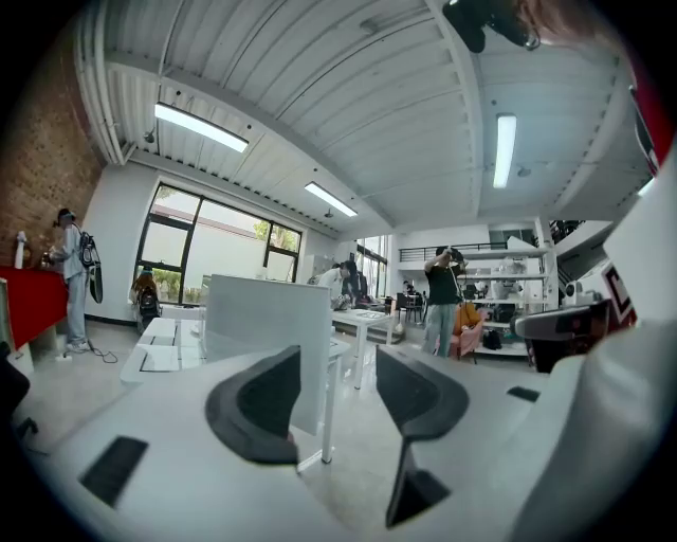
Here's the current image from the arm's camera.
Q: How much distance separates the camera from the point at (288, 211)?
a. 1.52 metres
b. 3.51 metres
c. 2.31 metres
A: b
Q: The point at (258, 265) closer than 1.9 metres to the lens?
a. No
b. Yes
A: a
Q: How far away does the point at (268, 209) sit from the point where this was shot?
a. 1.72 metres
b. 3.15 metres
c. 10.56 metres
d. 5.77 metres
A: b
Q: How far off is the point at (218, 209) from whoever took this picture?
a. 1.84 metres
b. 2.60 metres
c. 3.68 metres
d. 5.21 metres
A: b
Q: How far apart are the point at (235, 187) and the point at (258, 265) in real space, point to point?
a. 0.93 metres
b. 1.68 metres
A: b
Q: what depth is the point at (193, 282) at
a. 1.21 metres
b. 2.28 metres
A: b
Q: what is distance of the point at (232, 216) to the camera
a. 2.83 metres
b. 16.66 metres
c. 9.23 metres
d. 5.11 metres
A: a
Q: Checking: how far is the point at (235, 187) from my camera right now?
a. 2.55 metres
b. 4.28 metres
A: a
